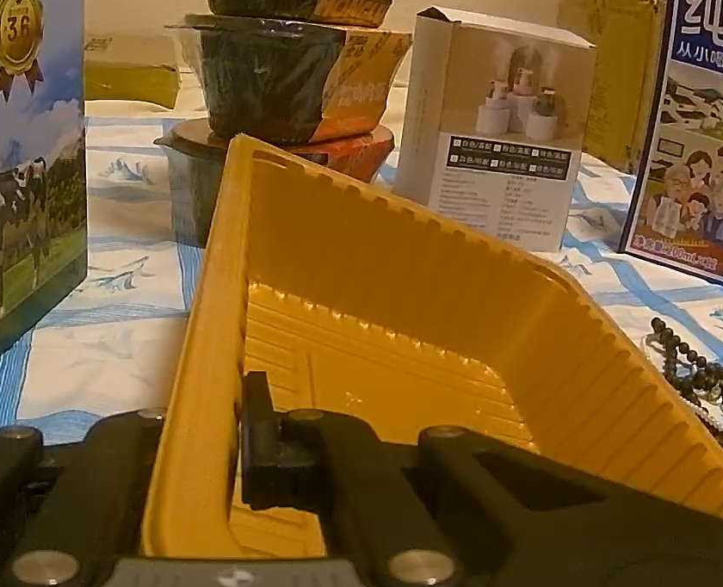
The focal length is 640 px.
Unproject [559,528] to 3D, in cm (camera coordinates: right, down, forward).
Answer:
(2.5, 2.8, 7.1)

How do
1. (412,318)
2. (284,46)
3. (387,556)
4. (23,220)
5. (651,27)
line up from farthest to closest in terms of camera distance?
(651,27) → (284,46) → (412,318) → (23,220) → (387,556)

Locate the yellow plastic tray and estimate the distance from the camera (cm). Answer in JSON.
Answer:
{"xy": [424, 285], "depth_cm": 34.3}

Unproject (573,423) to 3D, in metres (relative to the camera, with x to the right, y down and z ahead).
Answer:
(0.101, 0.062, 0.286)

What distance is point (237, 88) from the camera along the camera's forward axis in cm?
40.7

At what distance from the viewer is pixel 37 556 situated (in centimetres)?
5.8

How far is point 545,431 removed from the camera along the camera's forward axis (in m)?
0.300

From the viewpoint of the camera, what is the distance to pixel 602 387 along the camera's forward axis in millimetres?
280

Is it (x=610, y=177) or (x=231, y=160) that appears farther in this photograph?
(x=610, y=177)

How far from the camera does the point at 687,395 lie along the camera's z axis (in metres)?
0.355

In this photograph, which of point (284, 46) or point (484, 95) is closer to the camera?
point (284, 46)

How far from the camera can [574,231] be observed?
0.605m

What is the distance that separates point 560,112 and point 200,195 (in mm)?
296

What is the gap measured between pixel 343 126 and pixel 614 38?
2.262 ft

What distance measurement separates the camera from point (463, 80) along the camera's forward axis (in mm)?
476

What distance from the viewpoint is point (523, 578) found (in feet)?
0.204

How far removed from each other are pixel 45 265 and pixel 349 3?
0.268m

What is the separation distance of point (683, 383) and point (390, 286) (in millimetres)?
201
